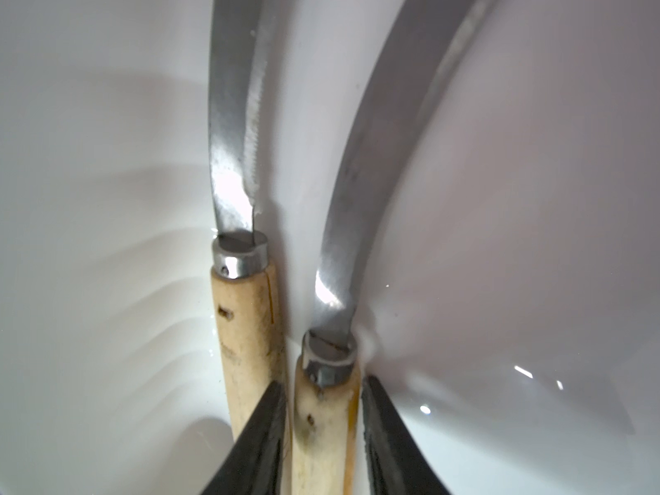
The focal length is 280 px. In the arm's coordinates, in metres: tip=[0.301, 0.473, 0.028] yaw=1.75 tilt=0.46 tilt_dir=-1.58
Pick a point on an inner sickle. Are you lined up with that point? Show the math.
Inner sickle: at (323, 428)
Going straight down, the gripper lands at: (326, 398)
Gap right in the picture ≈ 0.004 m
Gap up in the picture ≈ 0.002 m
Picture right, in the arm's axes = (cos(yaw), sin(yaw)) = (cos(1.75), sin(1.75)) = (-0.178, 0.984)
Picture up, in the arm's axes = (-sin(yaw), cos(yaw)) = (-0.984, -0.178)
Move = gap right * picture right + gap up * picture up = 0.004 * (-0.178, 0.984) + 0.002 * (-0.984, -0.178) = (-0.003, 0.004) m
Target = tip + move = (0.301, 0.473) + (-0.003, 0.004) = (0.298, 0.477) m
Length of the move = sqrt((-0.003)^2 + 0.004^2) = 0.005 m
Lined up (within 0.02 m)? 0.005 < 0.02, so yes
